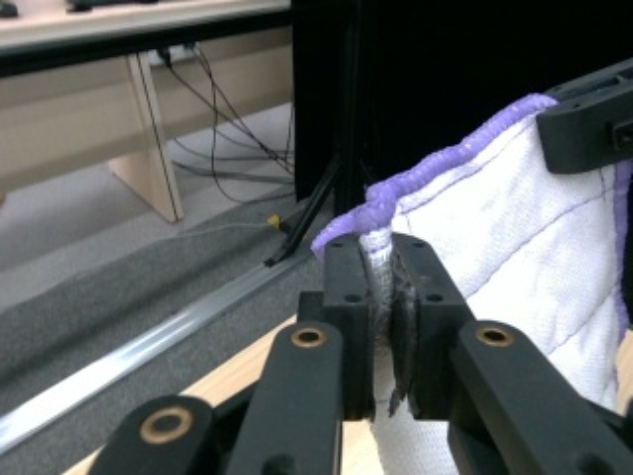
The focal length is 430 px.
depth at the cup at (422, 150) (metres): can't see any cup
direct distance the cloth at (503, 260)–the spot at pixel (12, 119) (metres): 1.392
